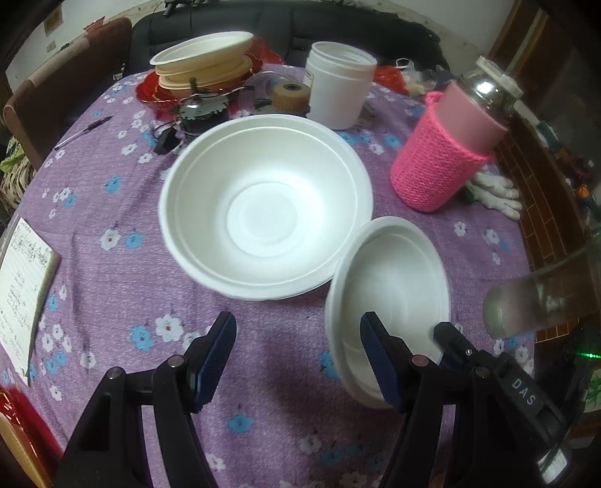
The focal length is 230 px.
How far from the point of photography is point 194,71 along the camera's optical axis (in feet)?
0.64

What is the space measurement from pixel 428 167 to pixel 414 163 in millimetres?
17

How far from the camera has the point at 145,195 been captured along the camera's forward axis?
0.20 m

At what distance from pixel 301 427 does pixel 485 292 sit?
24.4 centimetres

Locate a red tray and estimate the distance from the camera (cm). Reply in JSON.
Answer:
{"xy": [146, 92], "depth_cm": 22.7}

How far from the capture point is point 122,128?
24.0 cm

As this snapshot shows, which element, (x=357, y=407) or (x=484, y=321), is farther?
(x=484, y=321)

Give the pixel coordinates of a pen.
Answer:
[83,131]

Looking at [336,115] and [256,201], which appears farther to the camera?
[336,115]

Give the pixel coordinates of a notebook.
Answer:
[22, 285]

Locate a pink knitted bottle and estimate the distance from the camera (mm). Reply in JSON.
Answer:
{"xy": [443, 157], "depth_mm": 163}

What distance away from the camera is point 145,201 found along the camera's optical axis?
7.75 inches

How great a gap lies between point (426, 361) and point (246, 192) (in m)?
0.19

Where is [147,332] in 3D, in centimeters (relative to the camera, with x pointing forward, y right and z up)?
(15.3, -12.3, -6.5)

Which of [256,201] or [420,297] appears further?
[256,201]

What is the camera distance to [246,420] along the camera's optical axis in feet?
0.46

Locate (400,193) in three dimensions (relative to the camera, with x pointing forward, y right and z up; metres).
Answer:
(0.231, 0.113, 0.067)

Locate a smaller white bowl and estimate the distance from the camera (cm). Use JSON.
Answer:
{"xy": [394, 270], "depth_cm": 17.6}

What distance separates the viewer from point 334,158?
171mm

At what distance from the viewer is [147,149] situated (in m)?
0.23

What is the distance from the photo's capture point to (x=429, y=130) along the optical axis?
160mm

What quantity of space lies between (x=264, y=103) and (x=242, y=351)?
22.8 cm

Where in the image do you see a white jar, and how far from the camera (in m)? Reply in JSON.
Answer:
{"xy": [338, 86], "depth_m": 0.205}
